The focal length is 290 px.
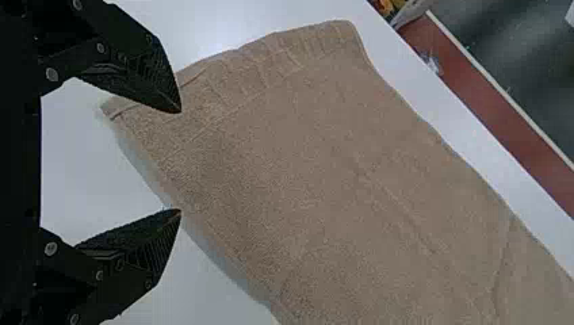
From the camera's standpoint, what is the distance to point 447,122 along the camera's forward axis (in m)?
0.448

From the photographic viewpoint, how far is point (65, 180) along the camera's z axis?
214 millimetres

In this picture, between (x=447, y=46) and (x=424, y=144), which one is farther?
(x=447, y=46)

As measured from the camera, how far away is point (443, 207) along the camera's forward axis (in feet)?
1.191

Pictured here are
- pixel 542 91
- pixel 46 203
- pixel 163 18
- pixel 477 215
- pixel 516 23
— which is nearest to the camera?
pixel 46 203

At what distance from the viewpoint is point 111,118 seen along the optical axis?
24.5 centimetres

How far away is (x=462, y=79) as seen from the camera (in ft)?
7.609

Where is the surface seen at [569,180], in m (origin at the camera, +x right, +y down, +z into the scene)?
(2.249, 0.156, 2.317)

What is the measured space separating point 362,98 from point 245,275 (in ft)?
0.881

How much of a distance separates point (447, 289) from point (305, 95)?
0.871 feet

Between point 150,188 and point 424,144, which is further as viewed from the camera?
point 424,144

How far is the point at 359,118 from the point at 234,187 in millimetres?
190

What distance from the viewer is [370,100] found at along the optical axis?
393 mm

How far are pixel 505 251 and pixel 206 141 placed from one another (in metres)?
0.396

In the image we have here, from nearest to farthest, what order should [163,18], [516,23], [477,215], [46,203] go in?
[46,203]
[163,18]
[477,215]
[516,23]

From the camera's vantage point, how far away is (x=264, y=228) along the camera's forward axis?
259mm

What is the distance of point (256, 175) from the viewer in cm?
27.8

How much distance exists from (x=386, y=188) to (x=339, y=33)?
24.1 cm

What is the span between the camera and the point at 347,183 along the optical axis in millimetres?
318

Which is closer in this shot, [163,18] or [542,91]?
[163,18]

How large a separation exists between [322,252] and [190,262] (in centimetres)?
11.7

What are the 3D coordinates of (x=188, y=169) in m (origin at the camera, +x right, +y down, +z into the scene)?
(-0.085, 0.008, 0.254)

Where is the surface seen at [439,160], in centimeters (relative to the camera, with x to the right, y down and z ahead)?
(20.8, -0.1, 39.9)
